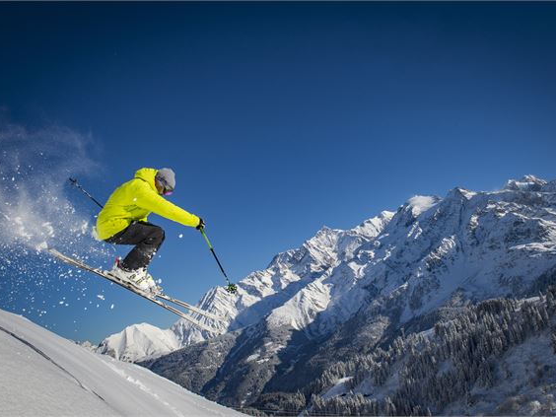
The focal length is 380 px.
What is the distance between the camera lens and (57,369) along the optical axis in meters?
6.35

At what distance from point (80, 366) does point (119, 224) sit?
4.56 metres

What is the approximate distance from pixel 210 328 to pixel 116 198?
7.84 m

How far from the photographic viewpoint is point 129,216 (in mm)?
11681

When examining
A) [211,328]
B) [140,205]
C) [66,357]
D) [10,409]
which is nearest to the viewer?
[10,409]

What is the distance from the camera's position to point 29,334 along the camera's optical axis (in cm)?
865

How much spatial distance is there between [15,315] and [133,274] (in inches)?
143

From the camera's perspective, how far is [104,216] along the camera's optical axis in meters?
11.5

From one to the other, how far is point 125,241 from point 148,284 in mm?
2176

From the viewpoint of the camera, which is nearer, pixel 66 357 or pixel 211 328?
pixel 66 357

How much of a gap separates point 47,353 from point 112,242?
5.40 meters

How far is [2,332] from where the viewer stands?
6706 millimetres

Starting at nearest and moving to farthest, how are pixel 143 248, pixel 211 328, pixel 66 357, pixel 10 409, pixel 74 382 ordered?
1. pixel 10 409
2. pixel 74 382
3. pixel 66 357
4. pixel 143 248
5. pixel 211 328

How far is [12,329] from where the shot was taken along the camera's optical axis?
795 cm

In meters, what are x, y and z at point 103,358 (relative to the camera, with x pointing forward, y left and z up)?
(12.83, 5.76, -4.97)

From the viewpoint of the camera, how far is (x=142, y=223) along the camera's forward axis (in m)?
12.1

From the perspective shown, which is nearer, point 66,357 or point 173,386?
point 66,357

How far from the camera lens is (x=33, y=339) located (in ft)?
26.9

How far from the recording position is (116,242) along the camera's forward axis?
12.4m

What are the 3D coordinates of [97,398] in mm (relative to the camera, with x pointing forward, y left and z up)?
(5828, 2703, -2863)

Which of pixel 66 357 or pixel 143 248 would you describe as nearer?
pixel 66 357

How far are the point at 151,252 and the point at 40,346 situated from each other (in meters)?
5.24

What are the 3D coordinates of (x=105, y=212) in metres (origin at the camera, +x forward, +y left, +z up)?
(11.46, 5.06, -0.12)
